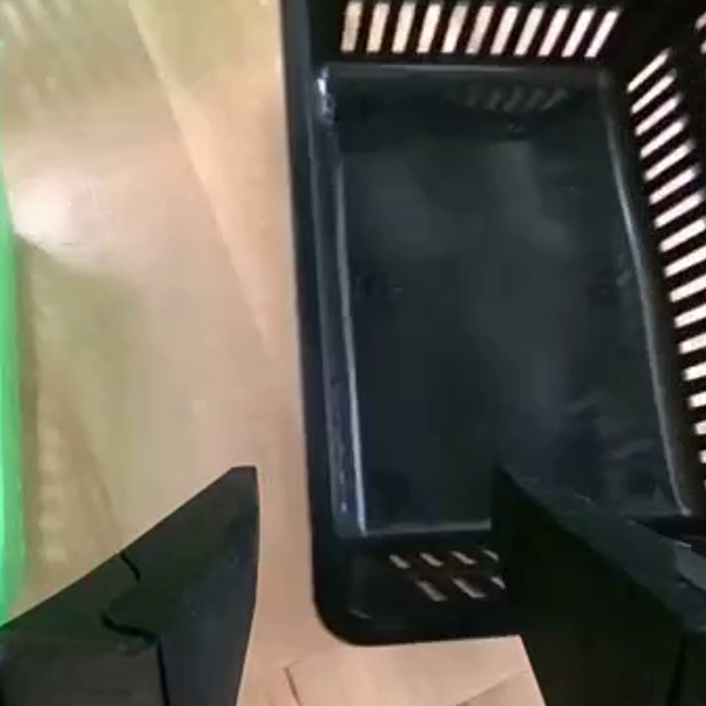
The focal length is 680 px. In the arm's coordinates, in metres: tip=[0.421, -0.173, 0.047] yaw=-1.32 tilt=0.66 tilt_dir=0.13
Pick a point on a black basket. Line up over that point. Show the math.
Black basket: at (556, 292)
Spot straight below the gripper: (353, 515)
Offset right in the picture ≈ 0.052 m
Offset up in the picture ≈ 0.056 m
Picture right, in the arm's axes = (cos(yaw), sin(yaw)) = (cos(-1.32), sin(-1.32)) = (0.248, -0.969)
Picture up, in the arm's axes = (-sin(yaw), cos(yaw)) = (0.969, 0.248)
Move = offset right × picture right + offset up × picture up = 0.052 × (0.248, -0.969) + 0.056 × (0.969, 0.248) = (0.067, -0.036) m
Target = tip + move = (0.421, -0.173) + (0.067, -0.036) = (0.488, -0.209) m
Distance to move = √(0.067² + (-0.036)²) = 0.076 m
Lined up before the move (within 0.02 m)? 0.076 ≥ 0.02, so no
